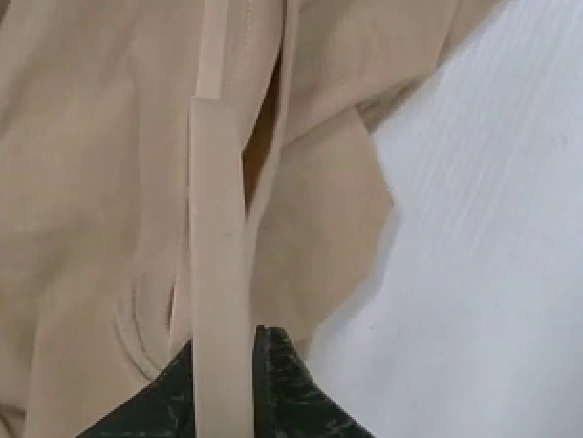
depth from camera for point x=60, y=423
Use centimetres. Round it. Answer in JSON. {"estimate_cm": 33}
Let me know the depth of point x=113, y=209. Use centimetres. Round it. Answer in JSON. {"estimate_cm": 33}
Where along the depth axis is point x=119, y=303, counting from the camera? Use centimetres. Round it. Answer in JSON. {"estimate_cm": 33}
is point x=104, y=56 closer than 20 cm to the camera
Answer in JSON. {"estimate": false}
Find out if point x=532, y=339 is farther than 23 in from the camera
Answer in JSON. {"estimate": false}
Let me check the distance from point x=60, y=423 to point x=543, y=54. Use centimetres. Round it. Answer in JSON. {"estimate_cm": 27}
